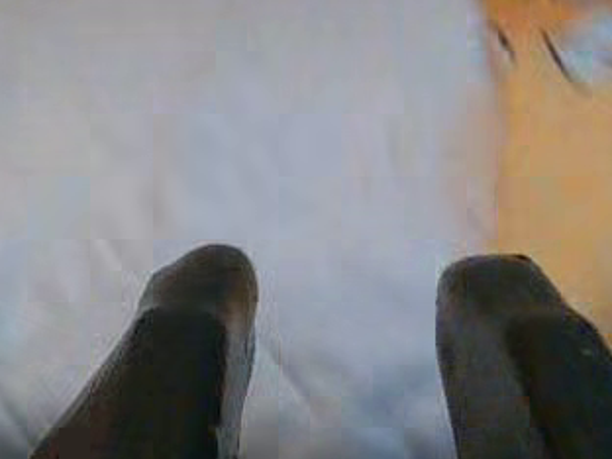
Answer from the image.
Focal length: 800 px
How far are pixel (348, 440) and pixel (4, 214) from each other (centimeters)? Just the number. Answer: 24.2
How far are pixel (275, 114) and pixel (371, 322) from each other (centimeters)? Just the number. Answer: 22.1
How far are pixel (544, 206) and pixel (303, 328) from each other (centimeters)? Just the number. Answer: 13.2
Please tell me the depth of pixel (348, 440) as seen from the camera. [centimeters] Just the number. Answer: 36.9
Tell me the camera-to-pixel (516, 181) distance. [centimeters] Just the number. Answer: 40.6
